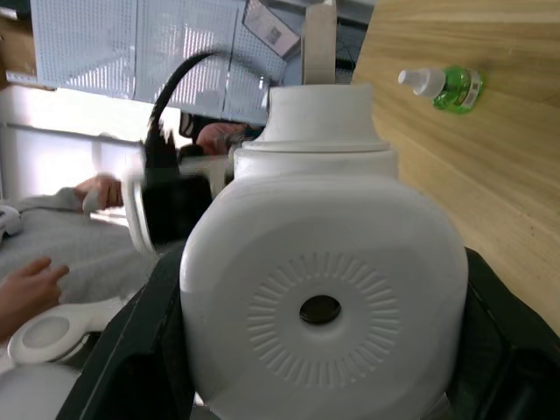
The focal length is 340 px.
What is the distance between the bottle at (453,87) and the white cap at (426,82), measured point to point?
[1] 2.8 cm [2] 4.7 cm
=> [1]
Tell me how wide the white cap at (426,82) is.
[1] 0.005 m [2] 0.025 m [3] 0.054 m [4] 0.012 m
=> [2]
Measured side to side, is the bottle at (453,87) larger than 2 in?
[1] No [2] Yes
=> [1]
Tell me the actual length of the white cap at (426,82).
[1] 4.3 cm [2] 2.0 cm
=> [1]
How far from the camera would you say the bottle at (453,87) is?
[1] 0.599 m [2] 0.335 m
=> [2]
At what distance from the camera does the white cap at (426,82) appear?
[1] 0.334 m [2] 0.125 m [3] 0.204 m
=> [1]
